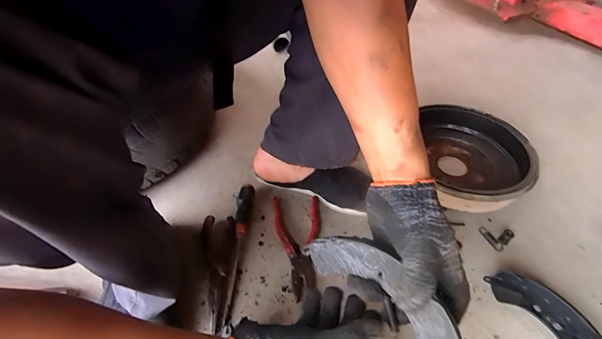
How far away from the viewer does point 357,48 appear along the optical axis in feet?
0.98

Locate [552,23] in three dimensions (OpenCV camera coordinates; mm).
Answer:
(899, -524, 1155)

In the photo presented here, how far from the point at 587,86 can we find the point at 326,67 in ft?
3.15

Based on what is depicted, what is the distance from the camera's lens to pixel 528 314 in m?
0.47

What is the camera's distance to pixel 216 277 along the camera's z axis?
1.618 ft

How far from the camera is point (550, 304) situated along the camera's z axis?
454mm

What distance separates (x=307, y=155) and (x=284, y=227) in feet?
0.44

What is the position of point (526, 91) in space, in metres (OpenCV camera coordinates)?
(0.640, -0.222, 0.913)

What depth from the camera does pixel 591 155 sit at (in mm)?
713

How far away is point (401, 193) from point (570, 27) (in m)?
1.27

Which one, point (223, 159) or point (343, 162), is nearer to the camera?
point (343, 162)

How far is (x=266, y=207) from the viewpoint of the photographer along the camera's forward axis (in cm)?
60.8

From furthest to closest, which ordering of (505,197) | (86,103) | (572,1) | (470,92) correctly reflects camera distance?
(572,1)
(470,92)
(505,197)
(86,103)

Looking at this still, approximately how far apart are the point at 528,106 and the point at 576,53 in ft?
1.19

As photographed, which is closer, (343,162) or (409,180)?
(409,180)

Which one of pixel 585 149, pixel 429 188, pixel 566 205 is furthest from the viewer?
pixel 585 149

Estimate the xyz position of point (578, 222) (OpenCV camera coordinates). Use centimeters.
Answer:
(49.7, 9.5, 57.7)

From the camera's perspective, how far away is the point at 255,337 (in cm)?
29.3

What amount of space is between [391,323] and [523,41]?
1124 mm

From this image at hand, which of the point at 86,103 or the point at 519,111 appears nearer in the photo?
the point at 86,103

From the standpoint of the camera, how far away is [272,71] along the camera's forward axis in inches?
37.15

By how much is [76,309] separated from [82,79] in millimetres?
195

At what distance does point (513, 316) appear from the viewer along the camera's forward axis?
46.8cm
